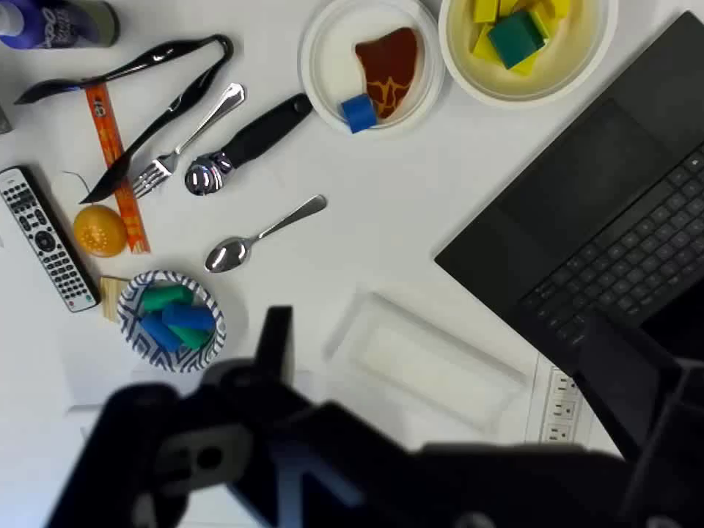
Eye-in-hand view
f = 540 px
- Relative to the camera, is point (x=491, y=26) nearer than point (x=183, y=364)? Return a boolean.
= True
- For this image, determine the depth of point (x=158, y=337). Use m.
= 0.679
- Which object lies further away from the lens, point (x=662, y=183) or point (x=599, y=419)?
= point (x=599, y=419)
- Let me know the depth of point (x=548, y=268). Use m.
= 0.602
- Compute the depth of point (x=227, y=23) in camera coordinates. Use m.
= 0.549
